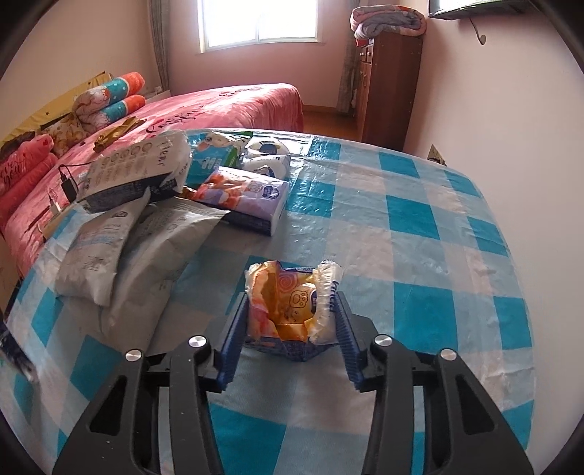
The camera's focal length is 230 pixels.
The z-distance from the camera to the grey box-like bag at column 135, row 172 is 15.3 cm.
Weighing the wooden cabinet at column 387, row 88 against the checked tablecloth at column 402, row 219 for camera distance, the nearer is the checked tablecloth.
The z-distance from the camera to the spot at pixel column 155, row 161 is 15.7 cm.
